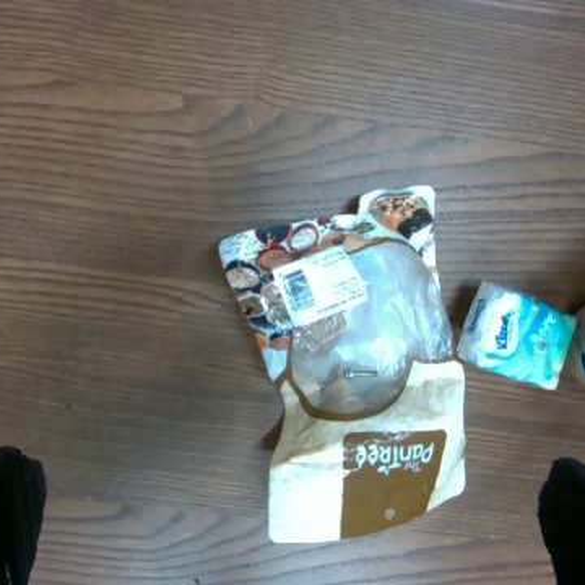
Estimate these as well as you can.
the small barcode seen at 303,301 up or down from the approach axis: down
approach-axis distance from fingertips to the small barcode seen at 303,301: 210 millimeters
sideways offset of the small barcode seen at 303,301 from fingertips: right 9 millimeters
